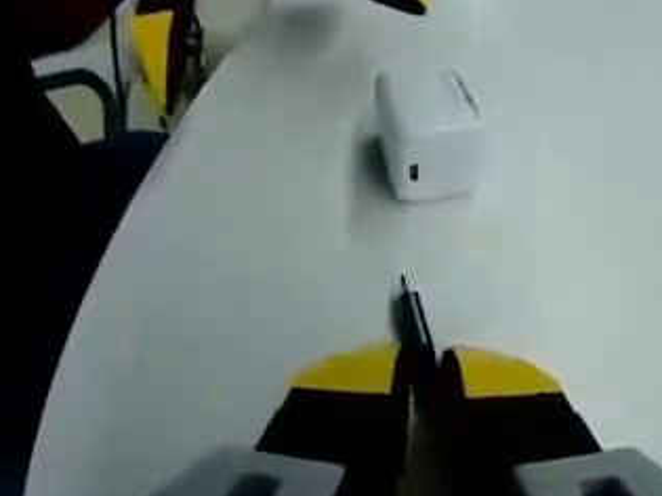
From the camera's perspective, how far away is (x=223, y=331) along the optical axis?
14.8cm

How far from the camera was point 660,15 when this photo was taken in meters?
0.262

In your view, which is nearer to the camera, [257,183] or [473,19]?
[257,183]

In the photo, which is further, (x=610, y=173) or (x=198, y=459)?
(x=610, y=173)

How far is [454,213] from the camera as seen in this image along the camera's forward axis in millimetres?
165

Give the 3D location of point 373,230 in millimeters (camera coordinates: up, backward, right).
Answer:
(7, -166, 16)

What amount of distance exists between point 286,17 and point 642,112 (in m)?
0.255

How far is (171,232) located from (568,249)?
157mm

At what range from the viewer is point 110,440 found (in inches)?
4.94

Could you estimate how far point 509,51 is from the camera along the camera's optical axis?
238mm

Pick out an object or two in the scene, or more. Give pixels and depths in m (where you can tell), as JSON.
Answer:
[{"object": "charger adapter", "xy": [427, 131], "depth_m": 0.144}, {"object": "Type-C cable", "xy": [415, 318]}]

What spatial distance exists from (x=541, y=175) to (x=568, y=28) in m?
0.168

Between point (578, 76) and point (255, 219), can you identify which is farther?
point (578, 76)

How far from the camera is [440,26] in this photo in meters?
0.266

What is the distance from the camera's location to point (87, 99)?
55.2cm

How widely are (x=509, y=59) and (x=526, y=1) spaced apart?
0.111 metres

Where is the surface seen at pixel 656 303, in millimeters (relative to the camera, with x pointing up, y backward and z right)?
(-25, -124, 110)

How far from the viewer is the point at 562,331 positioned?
0.128m
